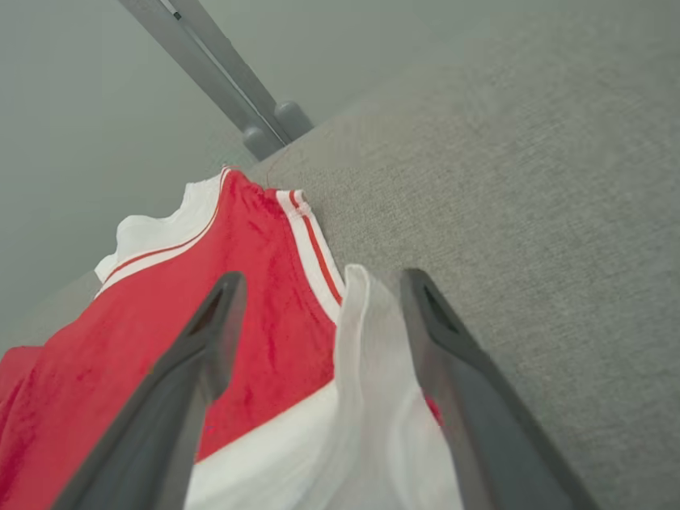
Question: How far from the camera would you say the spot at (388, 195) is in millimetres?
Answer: approximately 212mm

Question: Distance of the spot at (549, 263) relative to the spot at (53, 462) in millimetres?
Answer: approximately 281mm

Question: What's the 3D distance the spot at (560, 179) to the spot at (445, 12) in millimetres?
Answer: approximately 469mm

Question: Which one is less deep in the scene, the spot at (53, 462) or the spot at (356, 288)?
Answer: the spot at (356, 288)

